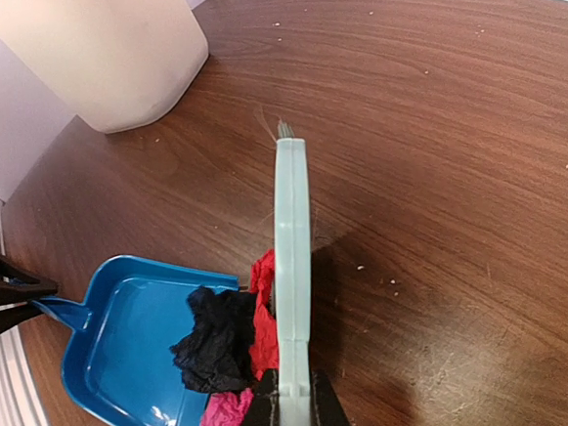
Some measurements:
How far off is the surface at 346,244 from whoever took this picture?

about 20.6 cm

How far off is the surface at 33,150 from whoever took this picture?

about 54.5 cm

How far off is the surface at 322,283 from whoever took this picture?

about 19.8 cm

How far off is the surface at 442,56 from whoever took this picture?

about 26.6 cm

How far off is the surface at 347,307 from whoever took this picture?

about 18.4 cm

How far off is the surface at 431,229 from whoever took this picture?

about 18.9 cm

